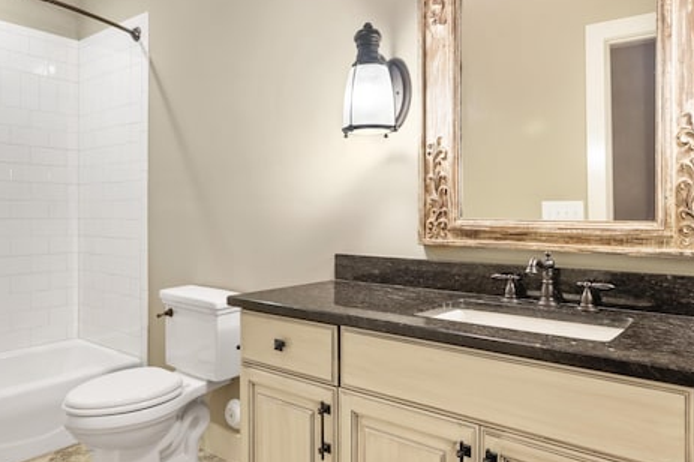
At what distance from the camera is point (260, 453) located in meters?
1.61

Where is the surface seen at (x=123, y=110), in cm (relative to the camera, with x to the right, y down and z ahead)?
(-126, -68, 297)

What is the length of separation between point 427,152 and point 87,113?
2.35 m

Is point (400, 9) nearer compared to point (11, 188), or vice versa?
point (400, 9)

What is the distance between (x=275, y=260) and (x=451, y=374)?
48.7 inches

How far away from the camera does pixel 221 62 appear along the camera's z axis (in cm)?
249

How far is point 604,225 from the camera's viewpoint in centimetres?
153

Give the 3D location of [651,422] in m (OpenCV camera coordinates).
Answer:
(0.53, 0.33, 1.00)

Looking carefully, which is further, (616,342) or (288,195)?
(288,195)

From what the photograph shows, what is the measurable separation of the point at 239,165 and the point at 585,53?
148 centimetres

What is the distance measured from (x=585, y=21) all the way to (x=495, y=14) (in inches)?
10.7

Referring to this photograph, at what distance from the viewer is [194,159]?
103 inches

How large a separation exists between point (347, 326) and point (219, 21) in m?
1.74

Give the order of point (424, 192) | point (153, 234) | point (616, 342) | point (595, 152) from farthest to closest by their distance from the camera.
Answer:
point (153, 234), point (424, 192), point (595, 152), point (616, 342)

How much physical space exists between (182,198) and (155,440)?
1.13m

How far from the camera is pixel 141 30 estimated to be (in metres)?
2.85

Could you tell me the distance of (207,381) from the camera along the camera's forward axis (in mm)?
2343

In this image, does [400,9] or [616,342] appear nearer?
[616,342]

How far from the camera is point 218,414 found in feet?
8.45

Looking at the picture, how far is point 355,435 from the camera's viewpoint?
1.40m

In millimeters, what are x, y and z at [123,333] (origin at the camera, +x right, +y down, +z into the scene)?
(-1259, 576, 3003)

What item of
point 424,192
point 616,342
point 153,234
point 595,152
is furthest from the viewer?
point 153,234

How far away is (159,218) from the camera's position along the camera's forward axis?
2793mm
